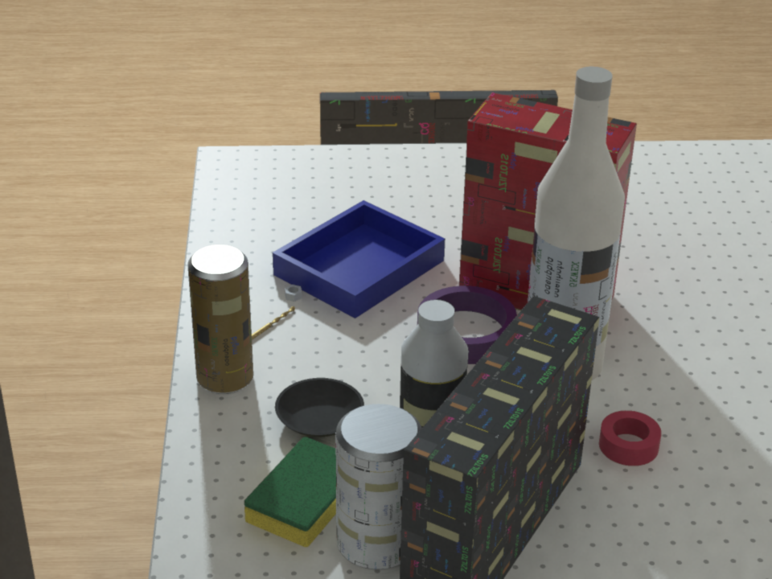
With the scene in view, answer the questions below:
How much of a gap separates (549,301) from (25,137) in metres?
2.497

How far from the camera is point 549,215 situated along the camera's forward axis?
1.223m

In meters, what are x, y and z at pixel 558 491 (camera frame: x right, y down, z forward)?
(0.145, 0.169, 1.182)

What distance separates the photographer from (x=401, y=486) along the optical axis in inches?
42.08

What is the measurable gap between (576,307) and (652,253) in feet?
0.884

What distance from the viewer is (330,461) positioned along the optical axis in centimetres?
118.6

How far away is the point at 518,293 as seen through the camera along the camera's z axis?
140.0 centimetres

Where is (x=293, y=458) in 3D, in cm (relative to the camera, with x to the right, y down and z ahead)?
(-7.8, 14.2, 118.8)

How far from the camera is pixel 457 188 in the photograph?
1605 mm

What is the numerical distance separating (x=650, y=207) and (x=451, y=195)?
222 millimetres

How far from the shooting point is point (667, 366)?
1.341m

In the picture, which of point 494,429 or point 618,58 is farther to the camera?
point 618,58

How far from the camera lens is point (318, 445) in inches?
47.33

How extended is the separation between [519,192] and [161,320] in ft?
5.175

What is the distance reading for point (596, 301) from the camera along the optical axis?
4.146ft

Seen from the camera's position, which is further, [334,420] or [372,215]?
[372,215]

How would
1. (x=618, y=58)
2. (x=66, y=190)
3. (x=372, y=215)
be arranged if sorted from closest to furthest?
(x=372, y=215), (x=66, y=190), (x=618, y=58)
